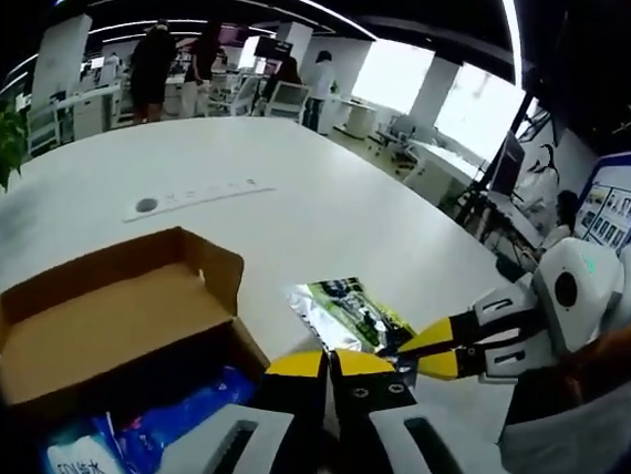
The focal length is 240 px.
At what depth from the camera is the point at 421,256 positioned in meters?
0.412

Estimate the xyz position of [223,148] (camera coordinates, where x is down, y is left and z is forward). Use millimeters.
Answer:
(-234, 248, 561)

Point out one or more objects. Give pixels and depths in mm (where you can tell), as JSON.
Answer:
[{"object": "wipes pack", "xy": [85, 467]}, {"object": "shoe box", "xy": [113, 315]}, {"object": "pouch", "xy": [343, 306], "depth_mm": 191}]

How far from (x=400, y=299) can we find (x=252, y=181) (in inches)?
13.92

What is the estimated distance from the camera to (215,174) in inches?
17.52

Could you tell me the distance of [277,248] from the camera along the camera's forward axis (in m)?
0.327

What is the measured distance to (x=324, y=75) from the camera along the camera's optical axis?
286.6 cm

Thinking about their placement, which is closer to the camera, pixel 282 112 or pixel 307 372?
pixel 307 372

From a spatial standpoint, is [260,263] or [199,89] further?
[199,89]

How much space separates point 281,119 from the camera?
0.993 metres

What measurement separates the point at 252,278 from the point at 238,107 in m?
2.508

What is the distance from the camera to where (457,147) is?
3.740 metres

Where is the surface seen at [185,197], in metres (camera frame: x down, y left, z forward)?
(-0.070, 0.227, 0.361)

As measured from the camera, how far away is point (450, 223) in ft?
1.924

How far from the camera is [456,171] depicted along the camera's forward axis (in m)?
1.692

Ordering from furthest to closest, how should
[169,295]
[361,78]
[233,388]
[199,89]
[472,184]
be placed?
1. [361,78]
2. [199,89]
3. [472,184]
4. [169,295]
5. [233,388]

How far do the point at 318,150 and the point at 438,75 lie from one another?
15.991ft

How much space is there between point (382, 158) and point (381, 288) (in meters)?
4.119
